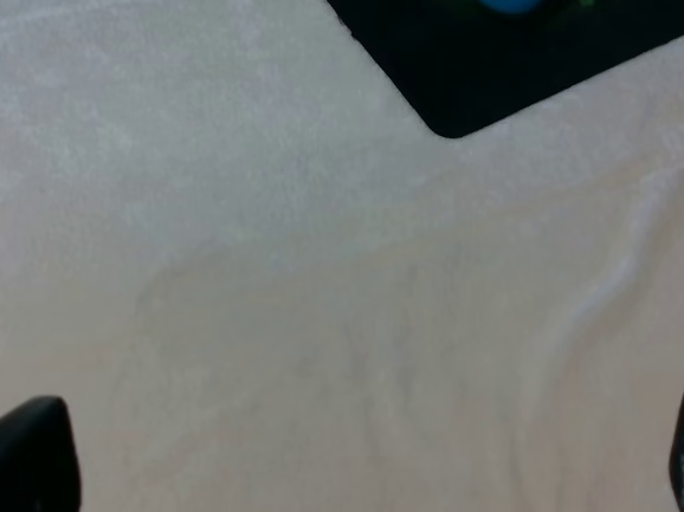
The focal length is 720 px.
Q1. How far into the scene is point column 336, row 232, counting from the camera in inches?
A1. 16.1 inches

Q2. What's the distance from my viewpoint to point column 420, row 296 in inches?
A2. 15.3 inches

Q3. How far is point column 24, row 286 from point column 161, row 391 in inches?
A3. 3.9 inches

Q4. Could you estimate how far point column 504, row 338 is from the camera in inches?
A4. 14.9 inches

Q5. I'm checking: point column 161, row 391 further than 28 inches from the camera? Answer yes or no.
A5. no

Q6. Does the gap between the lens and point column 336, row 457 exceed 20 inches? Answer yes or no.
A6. no

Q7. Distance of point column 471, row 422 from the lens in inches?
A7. 13.9 inches

